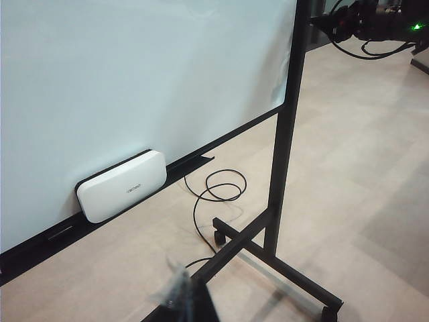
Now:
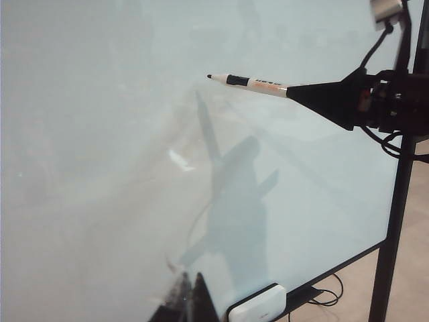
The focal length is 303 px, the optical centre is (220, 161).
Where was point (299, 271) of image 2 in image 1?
[183, 135]
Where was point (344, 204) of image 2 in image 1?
[235, 44]
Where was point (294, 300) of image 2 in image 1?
[178, 171]
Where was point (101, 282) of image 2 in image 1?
out of view
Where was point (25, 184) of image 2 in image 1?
out of view
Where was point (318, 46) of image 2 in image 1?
out of view
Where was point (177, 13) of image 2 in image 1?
out of view
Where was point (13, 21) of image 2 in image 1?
out of view
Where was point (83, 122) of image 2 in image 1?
out of view
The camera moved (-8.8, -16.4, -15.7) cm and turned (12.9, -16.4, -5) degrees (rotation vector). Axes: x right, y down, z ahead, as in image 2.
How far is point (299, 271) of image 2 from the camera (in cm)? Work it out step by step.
Same point in image 1: (183, 135)
Lens distortion: small
Without the rotation = (183, 135) rotated by (-12.9, 16.4, 5) degrees = (270, 205)
Disparity in y = 205 − 271 = -66 px
Pixels from centre = 205 − 161 = 44 px
Depth = (focal length × move down − pixels from centre × move ahead) ÷ disparity = (303 × (-16.4) − 44 × (-15.7)) ÷ (-66) = (-4969.2 − (-690.8)) ÷ (-66) = -4278.4 ÷ (-66) = 64.8 cm
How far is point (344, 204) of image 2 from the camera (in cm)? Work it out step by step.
Same point in image 1: (235, 44)
Lens distortion: small
Without the rotation = (235, 44) rotated by (-12.9, 16.4, 5) degrees = (330, 119)
Disparity in y = 119 − 204 = -85 px
Pixels from centre = 119 − 161 = -42 px
Depth = (focal length × move down − pixels from centre × move ahead) ÷ disparity = (303 × (-16.4) − (-42) × (-15.7)) ÷ (-85) = (-4969.2 − 659.4) ÷ (-85) = -5628.6 ÷ (-85) = 66.2 cm
